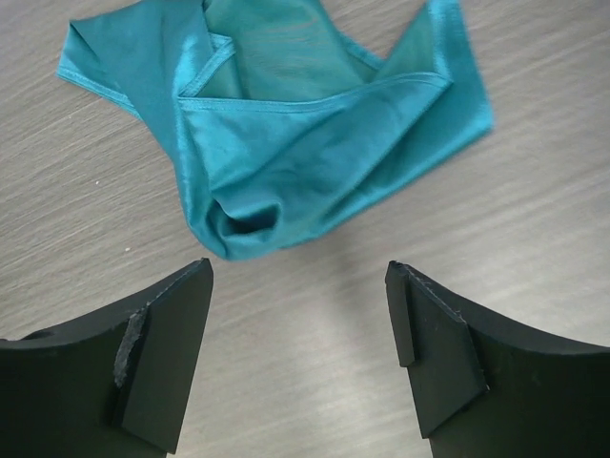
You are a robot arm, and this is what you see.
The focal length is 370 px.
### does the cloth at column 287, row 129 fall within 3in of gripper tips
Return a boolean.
False

